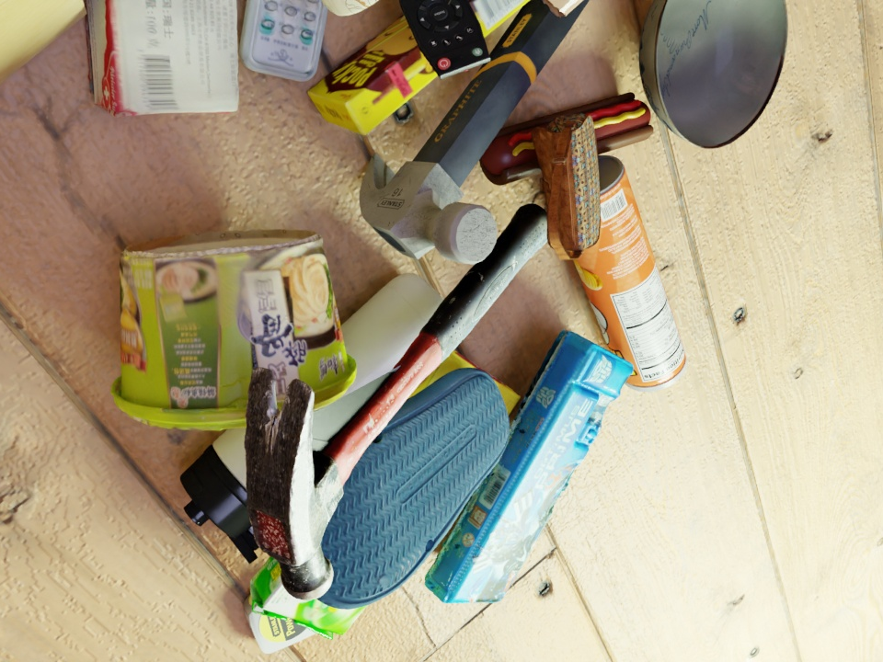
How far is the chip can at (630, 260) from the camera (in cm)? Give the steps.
Opposite edges: (599, 155), (672, 381)
True size parallel to the image plane ≈ 20.0 cm
Size in the image = √((672 - 599)² + (381 - 155)²) = 237 px
Focal length ≈ 840 px
Distance from the camera = focal length · true size / size in the image = 840 · 20.0 / 237 = 70.9 cm
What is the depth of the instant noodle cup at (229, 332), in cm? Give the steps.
Opposite edges: (120, 361), (355, 361)
True size parallel to the image plane ≈ 14.2 cm
Size in the image = 355 - 120 = 235 px
Distance from the camera = focal length · true size / size in the image = 840 · 14.2 / 235 = 50.8 cm
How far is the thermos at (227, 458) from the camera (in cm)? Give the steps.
Opposite edges: (404, 273), (217, 528)
True size parallel to the image plane ≈ 23.0 cm
Size in the image = √((404 - 217)² + (528 - 273)²) = 316 px
Distance from the camera = focal length · true size / size in the image = 840 · 23.0 / 316 = 61.1 cm
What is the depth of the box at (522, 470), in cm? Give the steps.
Opposite edges: (599, 346), (456, 602)
True size parallel to the image plane ≈ 25.0 cm
Size in the image = √((599 - 456)² + (602 - 346)²) = 293 px
Distance from the camera = focal length · true size / size in the image = 840 · 25.0 / 293 = 71.7 cm
